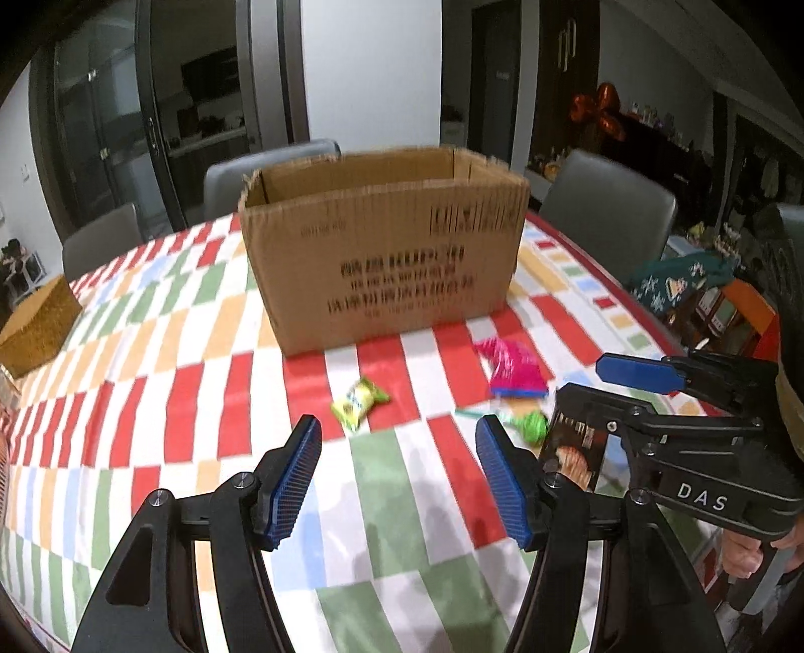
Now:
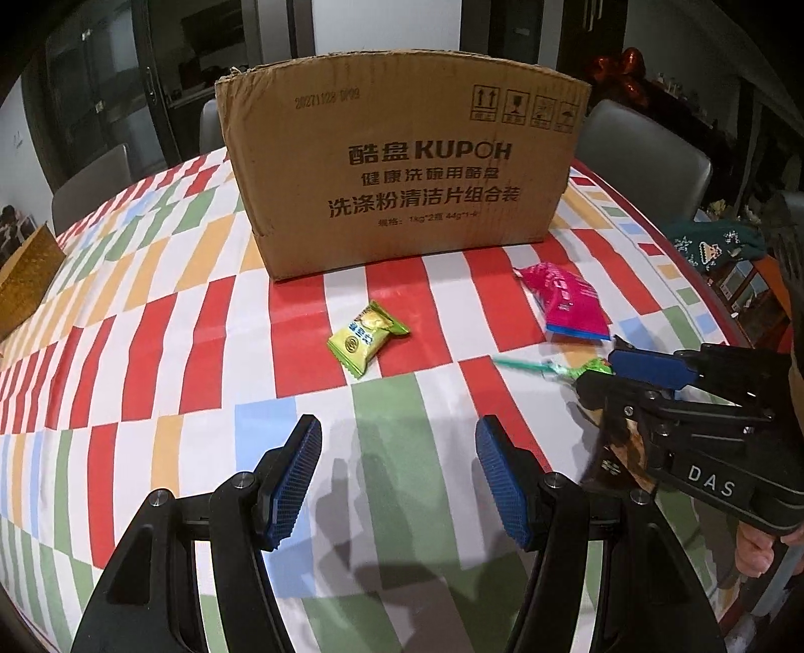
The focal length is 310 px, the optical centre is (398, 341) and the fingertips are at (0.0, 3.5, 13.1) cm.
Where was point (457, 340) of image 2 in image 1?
[425, 402]
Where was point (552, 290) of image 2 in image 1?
[498, 360]
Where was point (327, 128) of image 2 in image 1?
[324, 251]
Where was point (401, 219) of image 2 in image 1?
[382, 312]
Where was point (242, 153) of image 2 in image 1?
[262, 266]
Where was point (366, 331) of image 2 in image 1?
[357, 399]
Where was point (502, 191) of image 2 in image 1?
[459, 282]
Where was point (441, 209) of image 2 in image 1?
[412, 301]
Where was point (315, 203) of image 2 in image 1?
[317, 303]
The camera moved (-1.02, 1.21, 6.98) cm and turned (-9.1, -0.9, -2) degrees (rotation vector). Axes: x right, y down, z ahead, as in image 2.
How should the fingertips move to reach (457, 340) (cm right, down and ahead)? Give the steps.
Match in image 1: (425, 402)
Lens distortion: small
With the camera's turn undone = (425, 402) rotated by (9.1, 0.9, 2) degrees = (428, 353)
Parallax in x = 428 − 457 = -29 px
Pixels from centre = 428 − 398 = 30 px
Depth = (focal length × move right − pixels from centre × move ahead) ÷ parallax = (310 × (-1.02) − 30 × 6.98) ÷ (-29) = (-316.2 − 209.4) ÷ (-29) = -525.6 ÷ (-29) = 18.1 cm
Right of the camera = (x − centre x) × depth ÷ focal length = (457 − 398) × 18.1 ÷ 310 = 3.4 cm
Down from the camera = (y − centre y) × depth ÷ focal length = (340 − 341) × 18.1 ÷ 310 = -0.1 cm
Offset = (right, down, depth) − fingertips = (3.4, -0.1, 18.1) − (0.0, 3.5, 13.1) = (3.4, -3.6, 5.0) cm
Between the fingers? no
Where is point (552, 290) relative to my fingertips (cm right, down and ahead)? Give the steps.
Match in image 1: (498, 360)
Lens distortion: too large to triangulate
Estimated depth ≈ 17.5 cm
Right of the camera ≈ 9.7 cm
Down from the camera ≈ -3.3 cm
Offset = (right, down, depth) − fingertips = (9.7, -3.3, 17.5) − (0.0, 3.5, 13.1) = (9.7, -6.8, 4.4) cm
Between the fingers? no
